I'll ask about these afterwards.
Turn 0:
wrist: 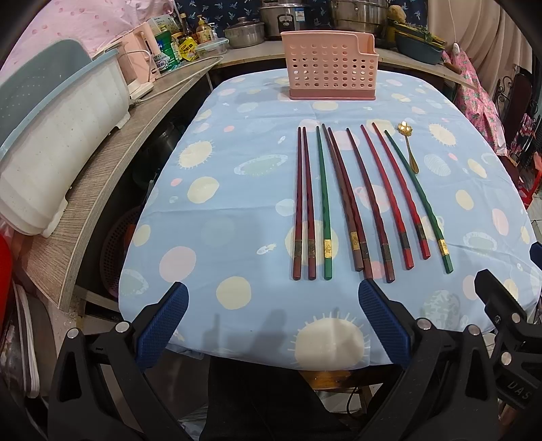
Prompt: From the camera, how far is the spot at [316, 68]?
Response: 12.3 inches, roughly.

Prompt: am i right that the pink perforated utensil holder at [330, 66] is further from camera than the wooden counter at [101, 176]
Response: Yep

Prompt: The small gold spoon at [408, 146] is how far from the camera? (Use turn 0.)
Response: The camera is 10.4 inches from the small gold spoon at [408, 146].

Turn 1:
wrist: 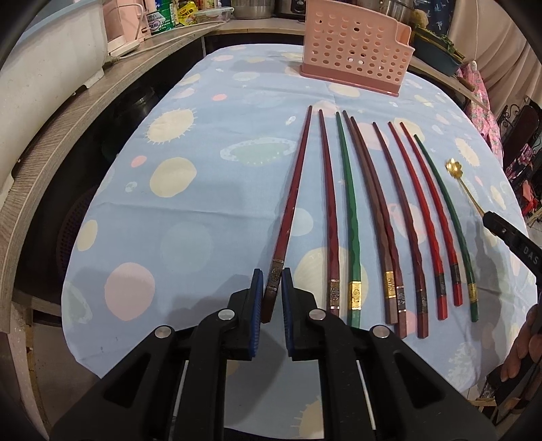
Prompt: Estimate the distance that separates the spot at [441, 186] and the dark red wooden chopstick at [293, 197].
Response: Roughly 7.0 inches in a straight line.

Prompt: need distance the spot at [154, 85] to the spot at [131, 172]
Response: My estimate is 16.7 inches.

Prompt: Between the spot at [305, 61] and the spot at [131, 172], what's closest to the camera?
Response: I'd say the spot at [131, 172].

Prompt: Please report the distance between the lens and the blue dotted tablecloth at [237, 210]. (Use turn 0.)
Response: Somewhere near 9.7 inches.

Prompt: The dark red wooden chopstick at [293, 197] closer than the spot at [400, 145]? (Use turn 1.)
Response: Yep

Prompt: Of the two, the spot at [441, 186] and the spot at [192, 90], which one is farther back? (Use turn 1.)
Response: The spot at [192, 90] is the more distant one.

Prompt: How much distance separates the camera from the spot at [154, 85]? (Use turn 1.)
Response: The spot at [154, 85] sits about 16.2 inches away.

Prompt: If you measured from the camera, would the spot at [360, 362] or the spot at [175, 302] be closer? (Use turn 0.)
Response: Going with the spot at [175, 302].

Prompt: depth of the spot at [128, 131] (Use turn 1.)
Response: The spot at [128, 131] sits about 16.0 inches away.

